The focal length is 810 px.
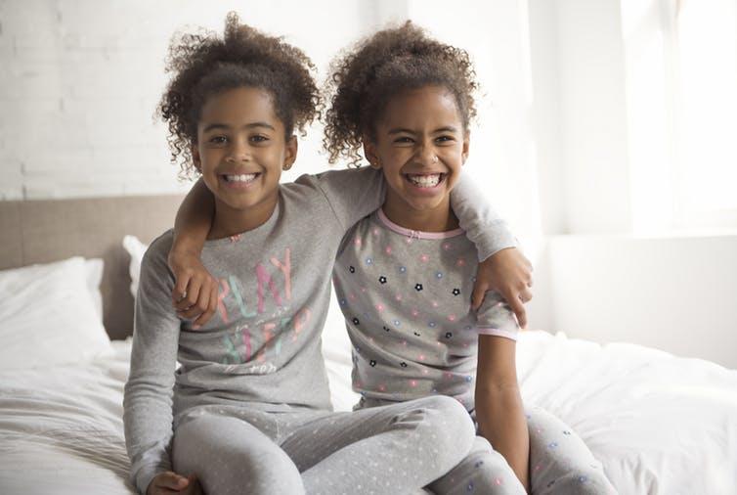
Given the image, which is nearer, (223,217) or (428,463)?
(428,463)

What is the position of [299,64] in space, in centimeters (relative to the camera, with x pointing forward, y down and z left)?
(165, -37, 14)

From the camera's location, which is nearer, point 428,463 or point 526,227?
point 428,463

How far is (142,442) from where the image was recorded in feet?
4.25

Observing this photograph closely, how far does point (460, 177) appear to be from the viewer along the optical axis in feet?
5.39

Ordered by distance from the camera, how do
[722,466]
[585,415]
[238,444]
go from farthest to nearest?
[585,415]
[722,466]
[238,444]

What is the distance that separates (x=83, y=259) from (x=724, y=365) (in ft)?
7.86

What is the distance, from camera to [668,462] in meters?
1.38

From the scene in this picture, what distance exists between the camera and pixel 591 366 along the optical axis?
2055 mm

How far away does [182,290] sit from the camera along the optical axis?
136 centimetres

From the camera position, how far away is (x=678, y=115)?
3.50m

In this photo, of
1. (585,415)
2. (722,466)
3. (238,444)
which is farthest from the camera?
(585,415)

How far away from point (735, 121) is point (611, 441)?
234cm

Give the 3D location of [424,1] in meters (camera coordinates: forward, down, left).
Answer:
(3.65, -1.11, -0.25)

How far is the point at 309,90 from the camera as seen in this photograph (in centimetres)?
165

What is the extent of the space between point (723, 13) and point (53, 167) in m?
2.78

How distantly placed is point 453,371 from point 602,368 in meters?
0.68

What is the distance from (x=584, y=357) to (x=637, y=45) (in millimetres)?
1806

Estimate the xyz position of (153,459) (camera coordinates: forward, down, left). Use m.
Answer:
(1.27, 0.33, 0.33)

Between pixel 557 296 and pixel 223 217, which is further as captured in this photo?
pixel 557 296

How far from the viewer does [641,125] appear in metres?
3.48

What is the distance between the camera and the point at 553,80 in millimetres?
3836

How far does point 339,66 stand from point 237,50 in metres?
0.24
